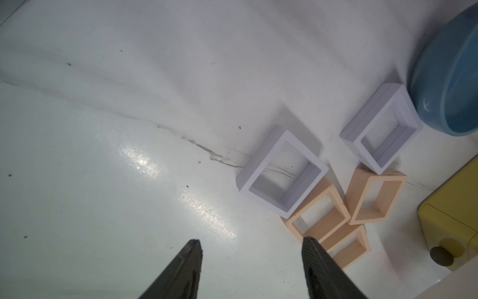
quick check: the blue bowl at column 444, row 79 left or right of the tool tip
right
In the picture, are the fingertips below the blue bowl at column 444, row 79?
yes
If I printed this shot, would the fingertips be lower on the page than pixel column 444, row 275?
no
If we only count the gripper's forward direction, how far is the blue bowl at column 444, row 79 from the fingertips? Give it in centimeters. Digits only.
9.2
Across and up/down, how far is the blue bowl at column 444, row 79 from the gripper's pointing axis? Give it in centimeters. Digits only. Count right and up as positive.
(17.0, 7.4)
